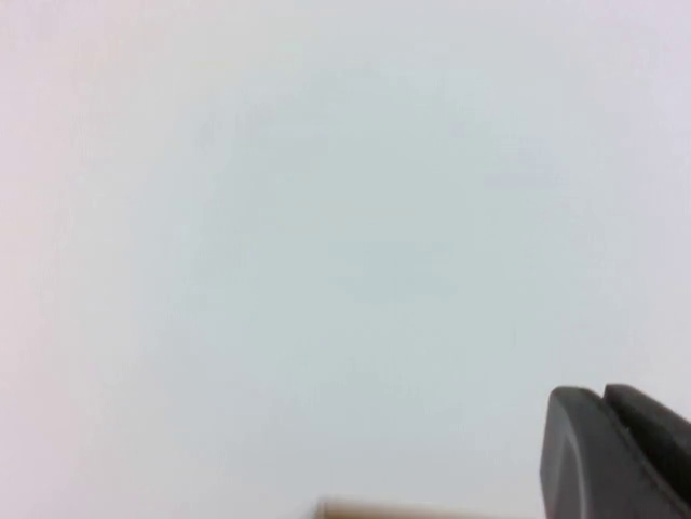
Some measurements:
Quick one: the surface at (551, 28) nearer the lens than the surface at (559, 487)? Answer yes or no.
No

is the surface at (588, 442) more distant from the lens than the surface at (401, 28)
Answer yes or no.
No

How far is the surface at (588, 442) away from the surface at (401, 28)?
39.3 centimeters

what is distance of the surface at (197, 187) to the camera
43.4 centimeters

